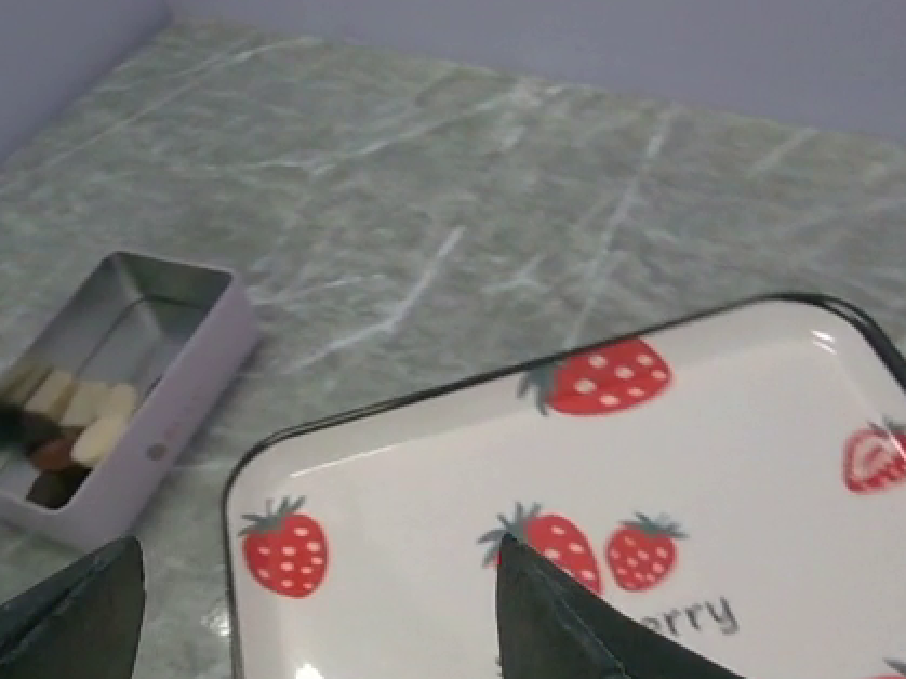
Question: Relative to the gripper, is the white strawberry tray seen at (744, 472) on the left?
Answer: No

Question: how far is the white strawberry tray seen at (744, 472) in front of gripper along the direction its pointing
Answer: ~18.1 cm

